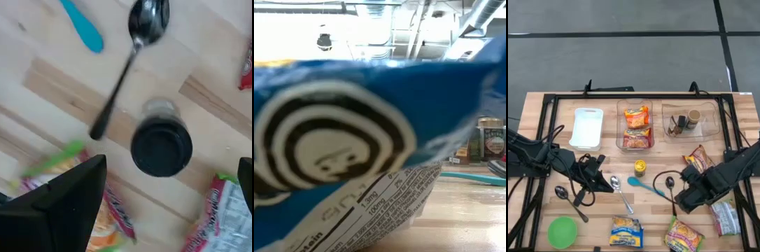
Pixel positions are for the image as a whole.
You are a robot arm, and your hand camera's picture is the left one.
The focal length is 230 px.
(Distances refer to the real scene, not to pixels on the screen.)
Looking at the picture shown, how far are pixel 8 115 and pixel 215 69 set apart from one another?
0.243m

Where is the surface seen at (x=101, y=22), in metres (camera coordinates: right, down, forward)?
(-0.025, -0.108, 0.241)

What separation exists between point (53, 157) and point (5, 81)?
0.334 feet

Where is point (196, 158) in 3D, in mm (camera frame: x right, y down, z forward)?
(86, 39, 266)

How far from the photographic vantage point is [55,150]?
11.29 inches

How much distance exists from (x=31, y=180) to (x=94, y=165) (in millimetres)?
192

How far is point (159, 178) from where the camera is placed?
0.279 m

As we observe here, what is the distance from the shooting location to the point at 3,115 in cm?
28.3

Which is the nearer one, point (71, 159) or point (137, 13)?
point (137, 13)

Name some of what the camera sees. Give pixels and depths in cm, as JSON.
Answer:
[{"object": "black-capped jar", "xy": [161, 143], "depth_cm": 15.6}, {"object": "spoon", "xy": [132, 59], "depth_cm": 24.7}]

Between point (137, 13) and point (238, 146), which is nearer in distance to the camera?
point (137, 13)

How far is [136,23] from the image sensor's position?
0.220 meters

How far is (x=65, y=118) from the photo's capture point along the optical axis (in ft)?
0.900

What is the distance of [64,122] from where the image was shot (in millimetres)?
276

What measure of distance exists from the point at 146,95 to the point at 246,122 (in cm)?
11.9

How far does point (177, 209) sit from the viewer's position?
11.30 inches

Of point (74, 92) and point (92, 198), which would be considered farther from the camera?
point (74, 92)

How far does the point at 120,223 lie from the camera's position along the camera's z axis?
26.9cm
